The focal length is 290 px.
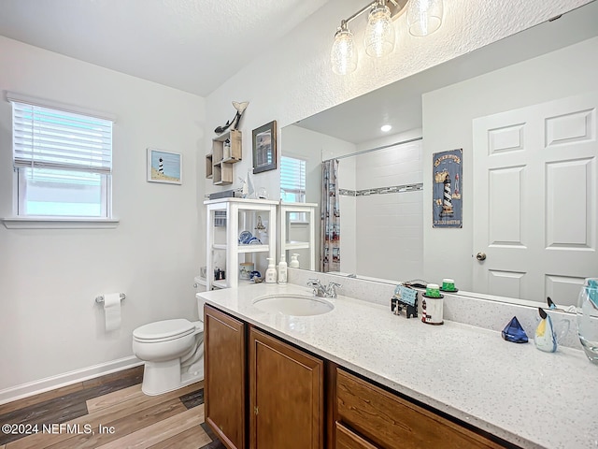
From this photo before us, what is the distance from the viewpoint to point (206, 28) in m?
1.90

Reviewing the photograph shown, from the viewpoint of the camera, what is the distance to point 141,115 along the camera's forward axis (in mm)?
2582

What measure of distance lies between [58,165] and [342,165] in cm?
218

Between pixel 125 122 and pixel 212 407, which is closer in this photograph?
pixel 212 407

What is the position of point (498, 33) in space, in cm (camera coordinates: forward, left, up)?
(104, -72, 69)

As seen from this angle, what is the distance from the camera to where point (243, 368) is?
4.19ft

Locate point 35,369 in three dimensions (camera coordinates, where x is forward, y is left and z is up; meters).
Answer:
(2.11, 1.94, -1.07)

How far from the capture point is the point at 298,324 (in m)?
1.13

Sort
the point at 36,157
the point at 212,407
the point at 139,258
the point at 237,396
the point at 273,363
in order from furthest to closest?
the point at 139,258, the point at 36,157, the point at 212,407, the point at 237,396, the point at 273,363

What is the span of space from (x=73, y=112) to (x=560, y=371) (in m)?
3.13

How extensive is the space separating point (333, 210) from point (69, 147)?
84.7 inches

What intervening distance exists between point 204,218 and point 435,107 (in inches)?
93.5

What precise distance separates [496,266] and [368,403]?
70cm

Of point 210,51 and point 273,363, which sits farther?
point 210,51

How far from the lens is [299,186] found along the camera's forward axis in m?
1.92

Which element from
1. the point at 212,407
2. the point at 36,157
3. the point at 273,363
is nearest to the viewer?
the point at 273,363

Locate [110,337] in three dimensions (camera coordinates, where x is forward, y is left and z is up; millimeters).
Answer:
(2410, 1584, -947)

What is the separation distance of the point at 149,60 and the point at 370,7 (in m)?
1.81

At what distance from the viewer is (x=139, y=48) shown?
2.12 metres

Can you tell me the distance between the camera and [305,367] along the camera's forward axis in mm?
969

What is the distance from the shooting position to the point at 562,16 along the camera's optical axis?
917 millimetres

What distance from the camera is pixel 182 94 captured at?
2820 mm
